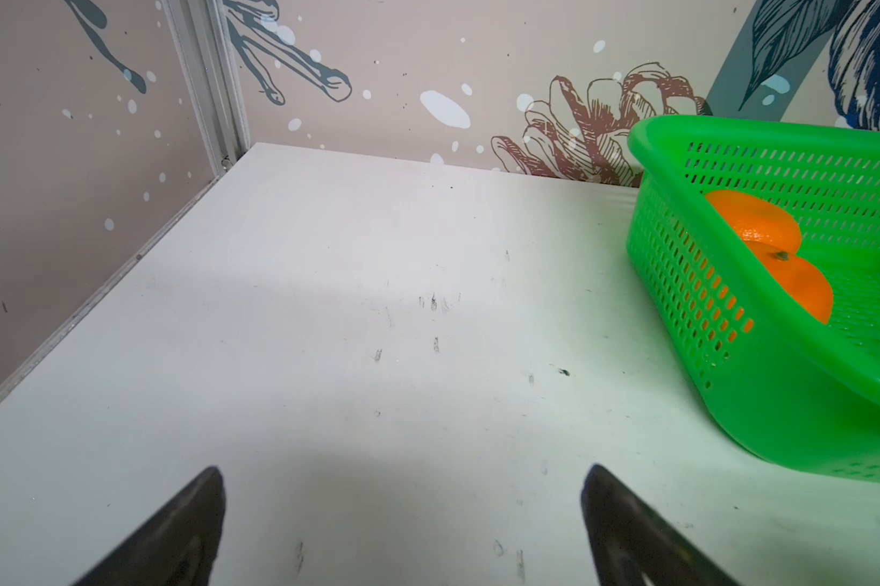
fingertips—the green basket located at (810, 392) distance? No need to be exact. -> 19 cm in a straight line.
